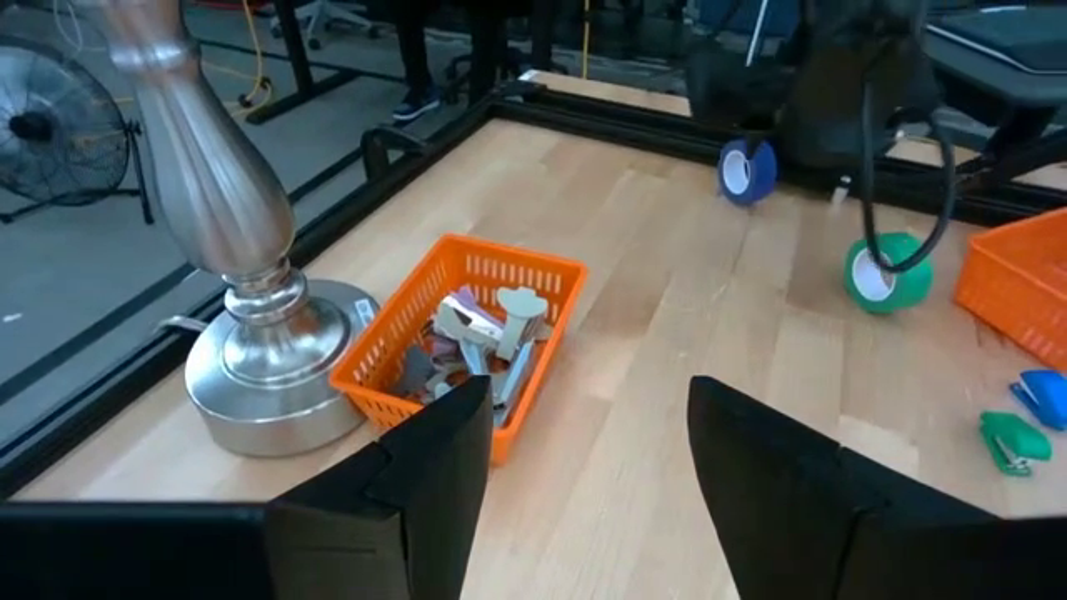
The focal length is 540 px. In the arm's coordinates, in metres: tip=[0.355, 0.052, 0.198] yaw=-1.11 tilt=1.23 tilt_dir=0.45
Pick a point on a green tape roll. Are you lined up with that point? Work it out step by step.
Green tape roll: pixel (884, 292)
Spot straight below the gripper: below the image
Offset right in the image: about 0.265 m
Offset up in the image: about 0.257 m
Image right, in the arm's axes = (cos(yaw), sin(yaw)) = (cos(-1.11), sin(-1.11)) = (0.445, -0.896)
Image up, in the arm's axes = (-sin(yaw), cos(yaw)) = (0.896, 0.445)
Move = offset right * image right + offset up * image up = 0.265 * (0.445, -0.896) + 0.257 * (0.896, 0.445) = (0.348, -0.123) m
Target = tip + move = (0.355, 0.052) + (0.348, -0.123) = (0.703, -0.071) m
Distance to move = sqrt(0.348^2 + (-0.123)^2) = 0.369 m
Lined up (within 0.02 m)? 0.369 >= 0.02, so no
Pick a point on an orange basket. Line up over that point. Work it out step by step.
Orange basket: pixel (1012, 277)
Spot straight below the gripper: below the image
Offset right in the image: about 0.342 m
Offset up in the image: about 0.244 m
Image right, in the arm's axes = (cos(yaw), sin(yaw)) = (cos(-1.11), sin(-1.11)) = (0.445, -0.896)
Image up, in the arm's axes = (-sin(yaw), cos(yaw)) = (0.896, 0.445)
Move = offset right * image right + offset up * image up = 0.342 * (0.445, -0.896) + 0.244 * (0.896, 0.445) = (0.371, -0.198) m
Target = tip + move = (0.355, 0.052) + (0.371, -0.198) = (0.726, -0.146) m
Distance to move = sqrt(0.371^2 + (-0.198)^2) = 0.421 m
Lined up before moving (within 0.02 m)? 0.421 >= 0.02, so no
